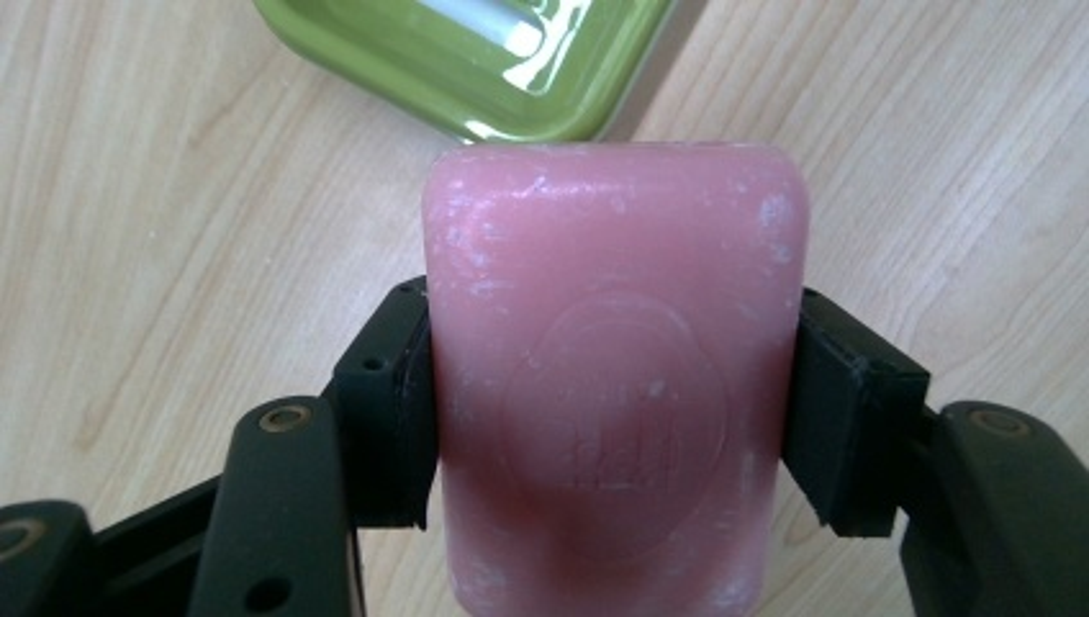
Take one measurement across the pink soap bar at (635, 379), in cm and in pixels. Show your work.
Physical span ≈ 5.0 cm
Edges: (437, 382), (786, 377)
Span in pixels = √((786 - 437)² + (382 - 377)²) = 349 px
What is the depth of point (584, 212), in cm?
7.1
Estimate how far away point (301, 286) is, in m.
0.17
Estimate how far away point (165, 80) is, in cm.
16.6
